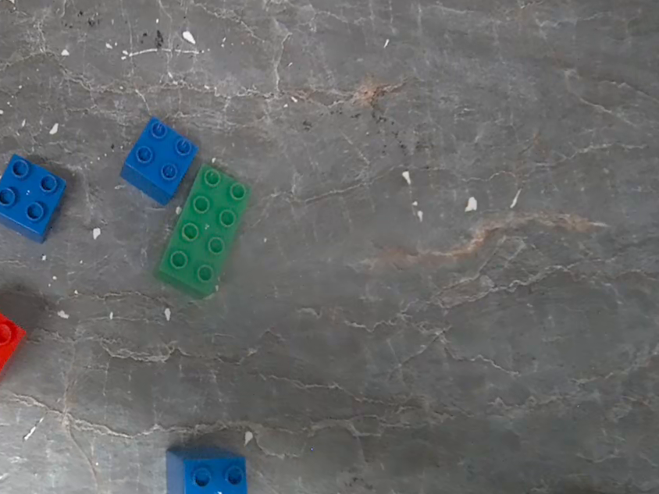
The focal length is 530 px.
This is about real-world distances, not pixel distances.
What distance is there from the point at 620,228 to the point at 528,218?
0.071 m

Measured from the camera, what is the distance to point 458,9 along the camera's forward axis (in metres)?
0.430

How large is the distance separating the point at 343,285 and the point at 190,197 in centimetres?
11.0

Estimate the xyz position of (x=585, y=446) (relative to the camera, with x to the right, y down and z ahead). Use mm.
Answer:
(151, 120, 400)

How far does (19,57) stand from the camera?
27.4 cm

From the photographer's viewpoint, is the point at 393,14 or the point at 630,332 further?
the point at 630,332

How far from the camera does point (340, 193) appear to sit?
35.5 cm

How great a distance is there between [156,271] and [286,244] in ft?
0.269

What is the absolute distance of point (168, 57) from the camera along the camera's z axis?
31.9cm

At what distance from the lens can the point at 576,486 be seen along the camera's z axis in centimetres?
39.0

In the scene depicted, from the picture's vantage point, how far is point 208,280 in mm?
278

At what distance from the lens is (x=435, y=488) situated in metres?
0.343

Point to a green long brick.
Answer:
[203, 230]

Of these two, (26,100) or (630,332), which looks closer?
(26,100)

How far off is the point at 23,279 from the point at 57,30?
141mm

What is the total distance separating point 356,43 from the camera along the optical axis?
385 mm

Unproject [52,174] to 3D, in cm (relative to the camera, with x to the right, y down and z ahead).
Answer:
(-14.0, -3.8, 24.9)

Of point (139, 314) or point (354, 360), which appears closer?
point (139, 314)
